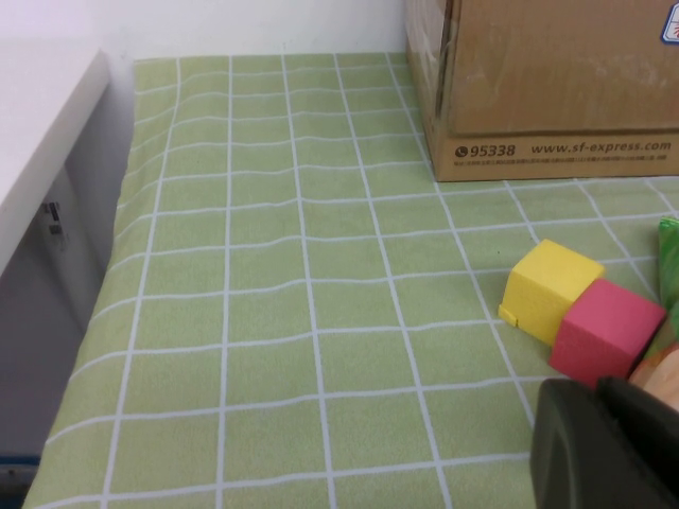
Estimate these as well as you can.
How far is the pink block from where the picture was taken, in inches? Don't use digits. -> Twelve inches.
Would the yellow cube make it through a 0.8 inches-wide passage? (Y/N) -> N.
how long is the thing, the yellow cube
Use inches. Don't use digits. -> Two inches.
